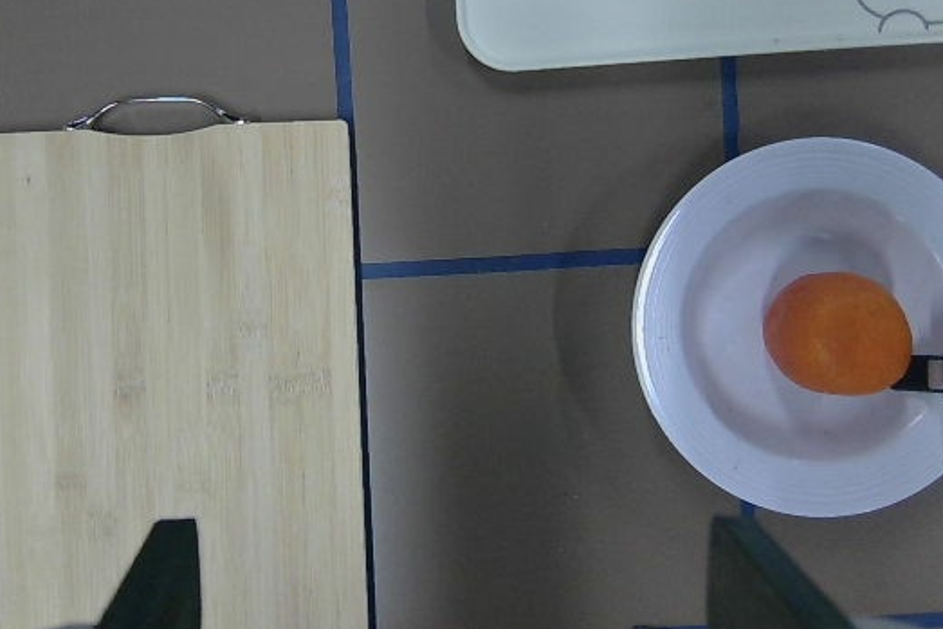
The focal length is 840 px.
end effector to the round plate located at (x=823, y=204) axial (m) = 0.35
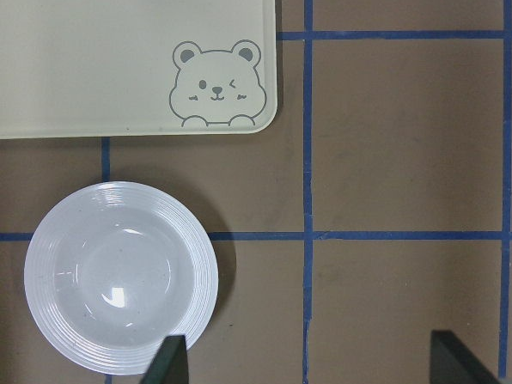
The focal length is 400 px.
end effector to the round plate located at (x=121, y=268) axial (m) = 0.31
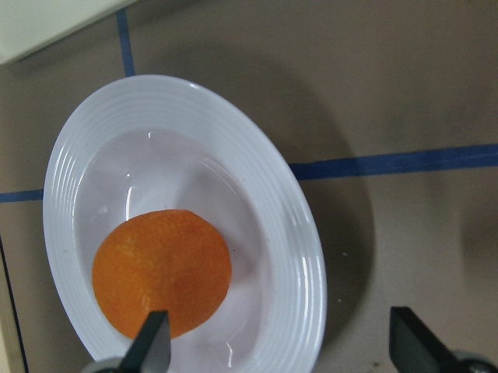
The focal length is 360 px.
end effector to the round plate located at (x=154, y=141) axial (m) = 0.07
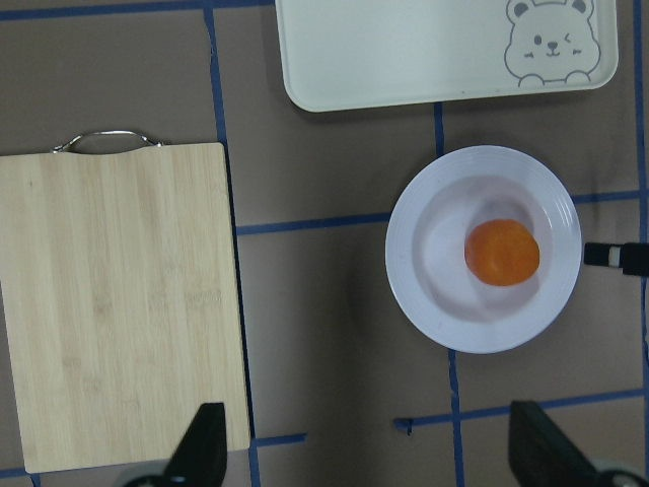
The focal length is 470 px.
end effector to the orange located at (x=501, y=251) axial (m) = 0.32
